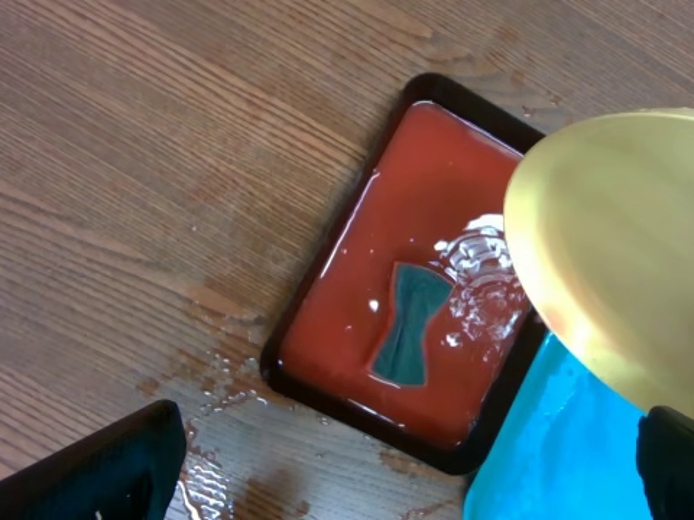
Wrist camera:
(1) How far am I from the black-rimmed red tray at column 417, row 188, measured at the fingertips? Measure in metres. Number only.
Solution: 0.314
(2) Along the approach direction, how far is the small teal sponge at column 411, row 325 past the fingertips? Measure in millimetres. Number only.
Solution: 255
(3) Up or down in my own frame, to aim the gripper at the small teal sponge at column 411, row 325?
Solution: down
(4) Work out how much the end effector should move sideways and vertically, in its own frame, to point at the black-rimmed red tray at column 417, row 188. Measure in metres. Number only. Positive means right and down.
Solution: 0.003, 0.047
